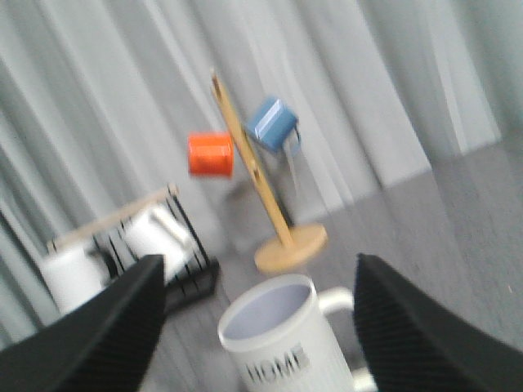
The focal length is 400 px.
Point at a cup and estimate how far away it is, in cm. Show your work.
Pixel: (276, 334)
Opposite edges: (218, 333), (333, 333)
Apparent size = 333 − 218 = 115 px
Actual size ≈ 8.8 cm
Depth = focal length × actual size / apparent size = 400 × 8.8 / 115 = 30.6 cm
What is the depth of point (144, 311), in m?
0.096
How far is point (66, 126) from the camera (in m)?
0.803
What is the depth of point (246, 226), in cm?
79.8
